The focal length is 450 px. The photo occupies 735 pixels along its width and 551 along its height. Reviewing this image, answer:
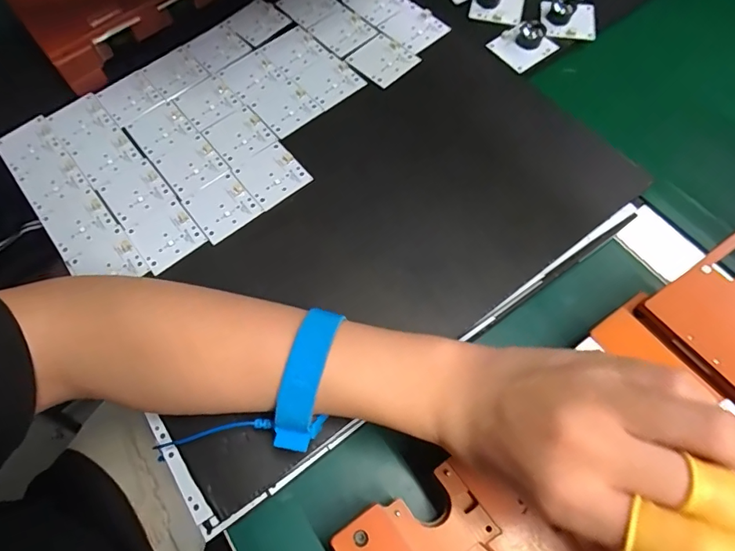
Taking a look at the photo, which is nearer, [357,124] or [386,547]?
[386,547]

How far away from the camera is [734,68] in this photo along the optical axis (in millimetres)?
588

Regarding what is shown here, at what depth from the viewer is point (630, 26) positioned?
55.6 centimetres

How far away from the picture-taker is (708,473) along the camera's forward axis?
158 millimetres

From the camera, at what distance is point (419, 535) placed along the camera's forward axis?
9.87 inches

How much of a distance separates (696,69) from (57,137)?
0.714 metres

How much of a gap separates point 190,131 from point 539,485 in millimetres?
329

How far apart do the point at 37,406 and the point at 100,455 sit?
27.1cm

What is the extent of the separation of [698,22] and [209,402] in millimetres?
674

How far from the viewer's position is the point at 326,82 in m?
0.364

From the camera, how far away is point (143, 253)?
0.988 ft

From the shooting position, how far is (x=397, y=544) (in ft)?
0.810

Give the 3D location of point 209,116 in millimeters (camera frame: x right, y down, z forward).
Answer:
(-128, -128, 354)

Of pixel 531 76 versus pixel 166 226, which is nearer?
pixel 166 226

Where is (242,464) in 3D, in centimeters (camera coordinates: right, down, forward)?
(-7.3, 11.0, 25.6)

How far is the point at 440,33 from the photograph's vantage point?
389mm

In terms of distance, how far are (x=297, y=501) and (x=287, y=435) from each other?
76 millimetres

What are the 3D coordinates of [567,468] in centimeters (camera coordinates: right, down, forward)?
(7.2, 7.0, 17.0)

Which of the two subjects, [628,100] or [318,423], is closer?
[318,423]

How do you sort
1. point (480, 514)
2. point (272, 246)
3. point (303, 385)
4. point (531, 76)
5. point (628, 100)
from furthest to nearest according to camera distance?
point (628, 100), point (531, 76), point (272, 246), point (480, 514), point (303, 385)

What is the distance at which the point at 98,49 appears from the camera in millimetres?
337

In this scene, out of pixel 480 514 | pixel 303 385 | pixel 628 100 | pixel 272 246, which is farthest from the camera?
pixel 628 100

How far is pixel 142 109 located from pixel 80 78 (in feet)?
0.167
